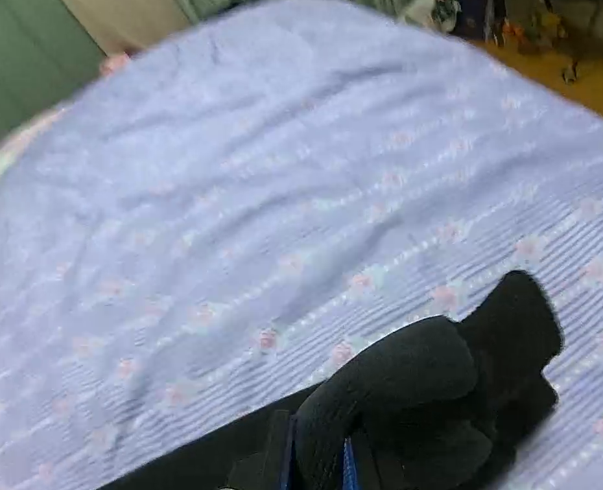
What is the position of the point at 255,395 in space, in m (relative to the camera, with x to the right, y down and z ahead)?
(-0.033, 0.104, 0.264)

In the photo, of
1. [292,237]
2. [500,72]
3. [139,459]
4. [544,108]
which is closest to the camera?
[139,459]

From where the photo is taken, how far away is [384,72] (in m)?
0.52

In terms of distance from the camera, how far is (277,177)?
1.357 feet

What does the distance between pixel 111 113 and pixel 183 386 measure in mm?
709

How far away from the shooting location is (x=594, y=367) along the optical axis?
206 millimetres

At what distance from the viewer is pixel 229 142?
49.1cm

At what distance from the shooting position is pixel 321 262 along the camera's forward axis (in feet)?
1.06

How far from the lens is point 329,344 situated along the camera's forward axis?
0.28 metres

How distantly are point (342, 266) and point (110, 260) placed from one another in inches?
10.40

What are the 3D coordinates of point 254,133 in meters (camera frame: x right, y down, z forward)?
(-0.059, -0.140, 0.488)

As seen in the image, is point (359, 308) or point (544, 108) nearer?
point (359, 308)

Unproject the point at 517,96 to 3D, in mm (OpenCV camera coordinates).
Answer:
(267, -201, 432)

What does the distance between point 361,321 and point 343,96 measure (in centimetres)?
33.2

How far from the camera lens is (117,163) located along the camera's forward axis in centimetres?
57.3

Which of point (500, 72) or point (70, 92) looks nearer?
point (500, 72)

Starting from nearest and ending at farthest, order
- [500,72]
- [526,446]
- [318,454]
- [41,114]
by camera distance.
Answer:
[318,454]
[526,446]
[500,72]
[41,114]

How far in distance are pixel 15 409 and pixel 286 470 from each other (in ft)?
1.35

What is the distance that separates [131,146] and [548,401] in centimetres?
63.4

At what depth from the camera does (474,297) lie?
0.878 feet

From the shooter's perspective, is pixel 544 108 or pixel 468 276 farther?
pixel 544 108

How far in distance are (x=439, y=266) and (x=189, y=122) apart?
445 millimetres

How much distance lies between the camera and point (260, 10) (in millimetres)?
1002
